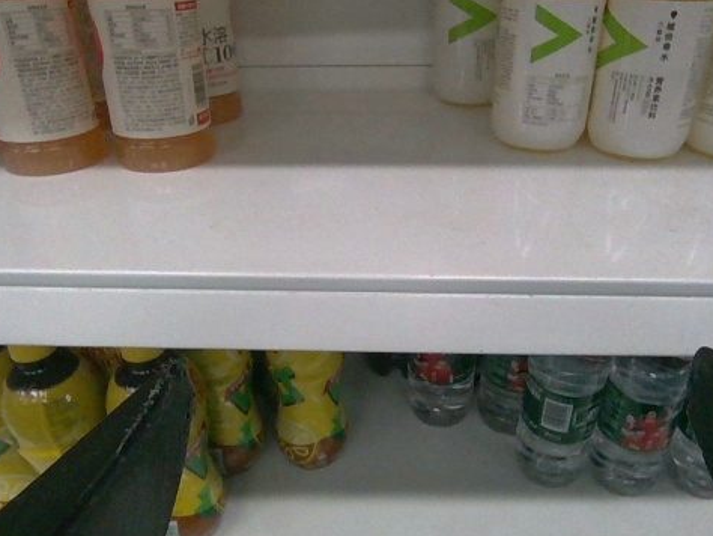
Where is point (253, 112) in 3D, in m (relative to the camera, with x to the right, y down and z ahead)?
(-0.087, -0.132, 0.512)

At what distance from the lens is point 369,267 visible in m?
0.285

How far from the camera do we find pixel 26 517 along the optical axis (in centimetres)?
6.8

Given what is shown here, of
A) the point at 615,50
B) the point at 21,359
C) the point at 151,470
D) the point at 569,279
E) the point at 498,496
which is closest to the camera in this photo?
the point at 151,470

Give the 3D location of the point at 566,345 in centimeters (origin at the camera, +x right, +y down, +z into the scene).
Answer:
(9.8, 3.6, 28.0)

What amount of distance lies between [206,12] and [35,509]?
1.421 feet

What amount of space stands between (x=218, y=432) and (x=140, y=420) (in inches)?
18.39

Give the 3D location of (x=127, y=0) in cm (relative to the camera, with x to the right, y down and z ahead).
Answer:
(-12.9, -15.1, 34.0)

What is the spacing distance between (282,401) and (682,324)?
34.4 centimetres

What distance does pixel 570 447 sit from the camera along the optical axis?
509 mm

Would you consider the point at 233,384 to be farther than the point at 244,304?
Yes

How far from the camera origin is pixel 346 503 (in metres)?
0.536

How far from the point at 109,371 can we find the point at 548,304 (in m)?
0.335

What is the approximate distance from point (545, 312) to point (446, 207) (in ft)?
0.305

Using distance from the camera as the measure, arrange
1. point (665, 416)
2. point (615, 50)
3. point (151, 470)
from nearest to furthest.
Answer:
point (151, 470), point (615, 50), point (665, 416)

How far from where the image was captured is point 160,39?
354 mm

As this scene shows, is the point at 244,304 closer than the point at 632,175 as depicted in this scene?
Yes

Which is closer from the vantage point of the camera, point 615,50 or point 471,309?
point 471,309

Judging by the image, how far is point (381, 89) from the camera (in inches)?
22.01

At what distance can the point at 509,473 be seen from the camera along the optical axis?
1.827ft

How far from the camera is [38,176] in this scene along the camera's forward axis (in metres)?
0.389

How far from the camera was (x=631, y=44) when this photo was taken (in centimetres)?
35.9

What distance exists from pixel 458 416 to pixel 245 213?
0.356 m
